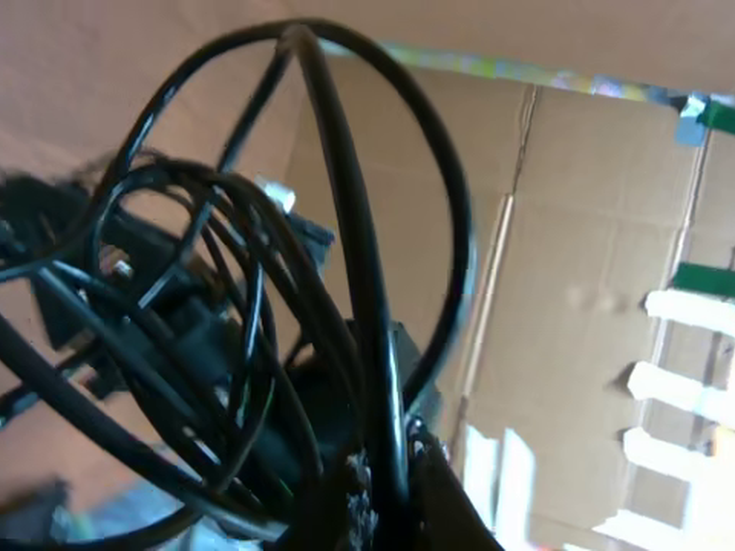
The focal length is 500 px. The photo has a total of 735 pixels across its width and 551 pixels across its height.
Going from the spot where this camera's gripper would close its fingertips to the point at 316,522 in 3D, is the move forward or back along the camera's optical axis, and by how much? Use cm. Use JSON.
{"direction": "back", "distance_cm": 3.5}

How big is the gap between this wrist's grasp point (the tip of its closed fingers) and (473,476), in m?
0.872

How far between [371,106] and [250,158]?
0.904 feet

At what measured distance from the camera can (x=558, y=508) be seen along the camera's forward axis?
2.771ft

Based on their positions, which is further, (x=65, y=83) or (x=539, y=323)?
(x=539, y=323)

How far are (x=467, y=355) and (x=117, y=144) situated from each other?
2.090 feet

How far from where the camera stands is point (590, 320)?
2.800 ft

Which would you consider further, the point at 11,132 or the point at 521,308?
the point at 521,308

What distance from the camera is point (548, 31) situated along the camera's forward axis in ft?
2.460

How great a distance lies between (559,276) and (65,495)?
31.00 inches

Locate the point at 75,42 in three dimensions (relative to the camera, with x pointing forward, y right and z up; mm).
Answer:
(494, -279, 225)

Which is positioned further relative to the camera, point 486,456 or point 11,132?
point 486,456

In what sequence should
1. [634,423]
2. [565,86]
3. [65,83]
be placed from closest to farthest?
[65,83], [634,423], [565,86]

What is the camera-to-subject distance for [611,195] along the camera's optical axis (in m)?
0.860

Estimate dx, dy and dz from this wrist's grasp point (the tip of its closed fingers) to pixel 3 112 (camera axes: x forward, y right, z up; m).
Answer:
(0.349, -0.316, 0.174)

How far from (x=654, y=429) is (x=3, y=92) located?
0.979m

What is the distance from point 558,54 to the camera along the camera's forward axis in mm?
805

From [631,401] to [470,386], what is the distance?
0.908 ft

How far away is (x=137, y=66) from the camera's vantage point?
57.3 centimetres

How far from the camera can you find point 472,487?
880 millimetres

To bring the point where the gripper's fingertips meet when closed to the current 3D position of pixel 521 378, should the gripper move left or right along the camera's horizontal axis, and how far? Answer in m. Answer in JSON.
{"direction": "right", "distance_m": 0.271}

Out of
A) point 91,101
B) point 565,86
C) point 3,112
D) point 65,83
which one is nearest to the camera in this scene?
point 3,112

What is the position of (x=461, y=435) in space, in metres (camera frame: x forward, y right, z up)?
(0.891, 0.172, -0.290)

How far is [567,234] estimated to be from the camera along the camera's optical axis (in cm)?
87.4

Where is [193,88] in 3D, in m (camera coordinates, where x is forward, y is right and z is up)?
(0.676, -0.230, 0.250)

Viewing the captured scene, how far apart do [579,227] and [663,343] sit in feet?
0.809

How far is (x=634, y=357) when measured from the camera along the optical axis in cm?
83.2
